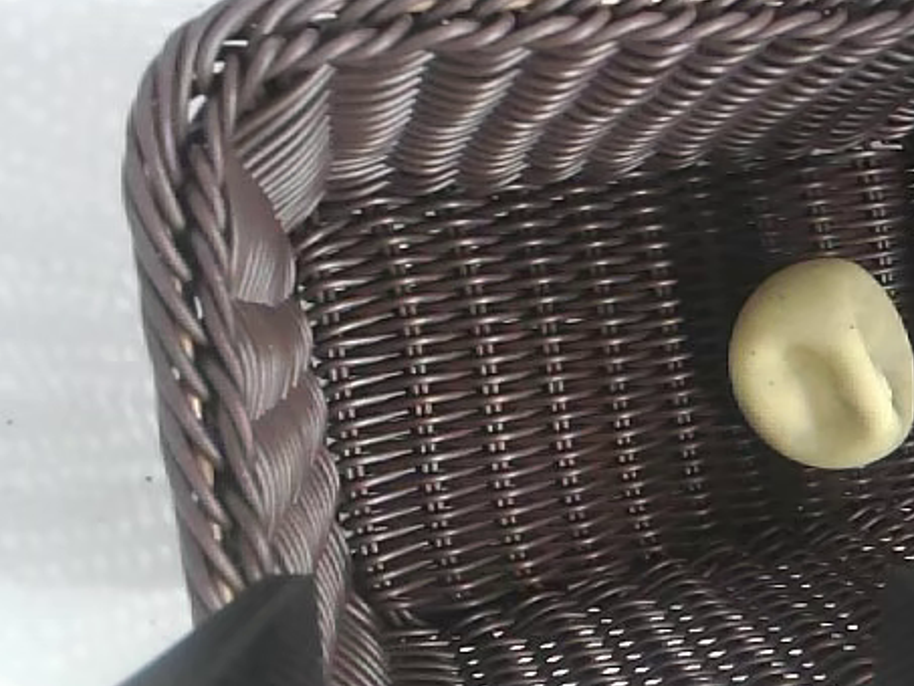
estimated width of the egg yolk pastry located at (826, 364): 2.2 in
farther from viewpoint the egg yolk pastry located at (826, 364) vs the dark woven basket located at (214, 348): The egg yolk pastry
